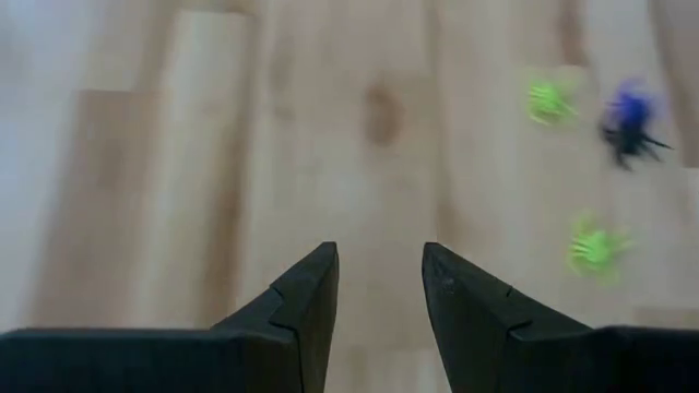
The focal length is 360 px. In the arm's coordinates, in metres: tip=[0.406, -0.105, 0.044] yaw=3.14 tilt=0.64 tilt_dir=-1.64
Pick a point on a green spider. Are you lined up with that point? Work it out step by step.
Green spider: at (549, 107)
Going straight down, the gripper lands at: (369, 276)
Offset right in the picture ~ 0.098 m
Offset up in the picture ~ 0.088 m
Picture right, in the arm's axes = (cos(yaw), sin(yaw)) = (cos(3.14), sin(3.14)) = (-1.000, 0.002)
Picture up, in the arm's axes = (-sin(yaw), cos(yaw)) = (-0.002, -1.000)
Move = offset right * picture right + offset up * picture up = 0.098 * (-1.000, 0.002) + 0.088 * (-0.002, -1.000) = (-0.098, -0.088) m
Target = tip + move = (0.406, -0.105) + (-0.098, -0.088) = (0.308, -0.193) m
Length of the move = sqrt((-0.098)**2 + (-0.088)**2) = 0.132 m
Lined up (within 0.02 m)? 0.132 >= 0.02, so no
